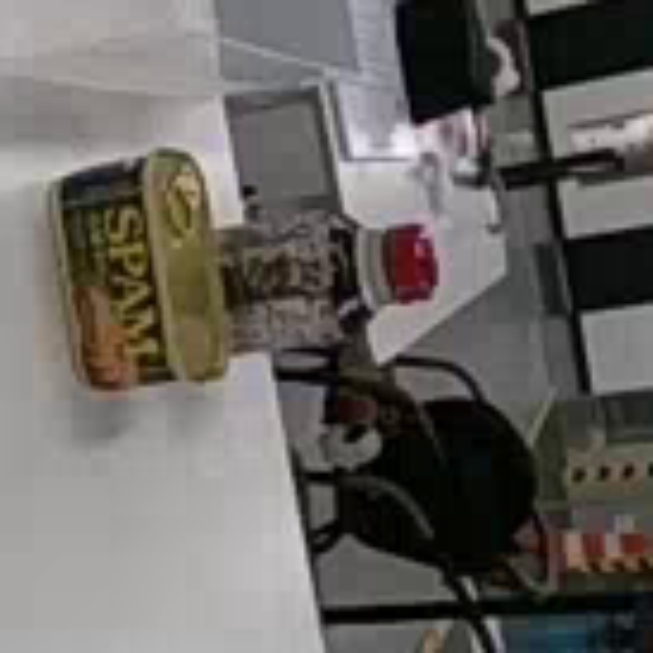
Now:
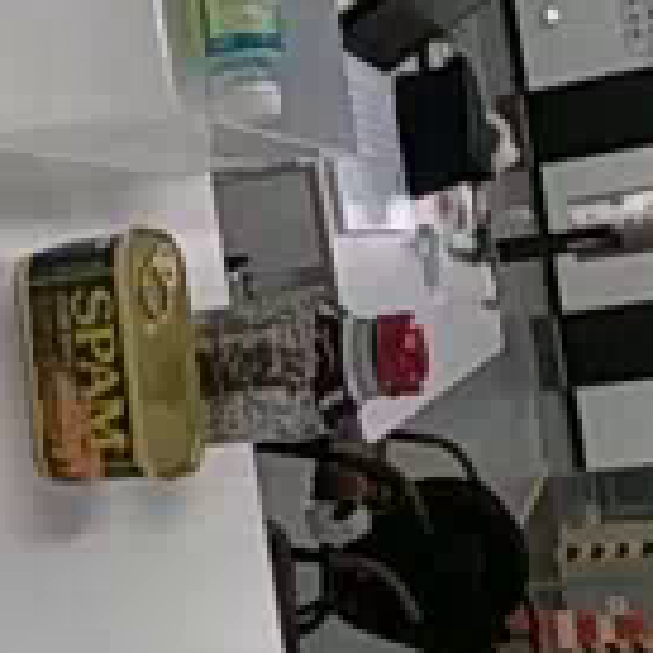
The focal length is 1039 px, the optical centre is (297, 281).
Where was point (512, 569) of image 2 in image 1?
[521, 487]
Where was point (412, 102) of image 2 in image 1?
[412, 28]
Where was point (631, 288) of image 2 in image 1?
[634, 212]
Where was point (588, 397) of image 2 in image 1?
[593, 322]
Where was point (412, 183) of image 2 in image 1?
[414, 110]
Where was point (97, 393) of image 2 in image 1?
[130, 304]
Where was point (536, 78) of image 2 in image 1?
[535, 2]
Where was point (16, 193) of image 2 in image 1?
[44, 118]
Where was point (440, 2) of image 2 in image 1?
out of view
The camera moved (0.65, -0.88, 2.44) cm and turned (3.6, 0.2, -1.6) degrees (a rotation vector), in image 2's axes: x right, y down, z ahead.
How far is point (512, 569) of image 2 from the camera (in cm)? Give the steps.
Same point in image 1: (521, 487)
Lens distortion: small
Corrected for the turn = (521, 487) rotated by (-3.6, -0.2, 1.6) degrees = (514, 562)
Disparity in y = 562 - 569 = -7 px, too small to triangulate
Estimated depth ~ 174.1 cm
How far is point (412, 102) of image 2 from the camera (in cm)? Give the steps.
Same point in image 1: (412, 28)
Lens distortion: small
Corrected for the turn = (412, 28) rotated by (-3.6, -0.2, 1.6) degrees = (413, 99)
Disparity in y = 99 - 102 = -3 px, too small to triangulate
Estimated depth ~ 159.3 cm
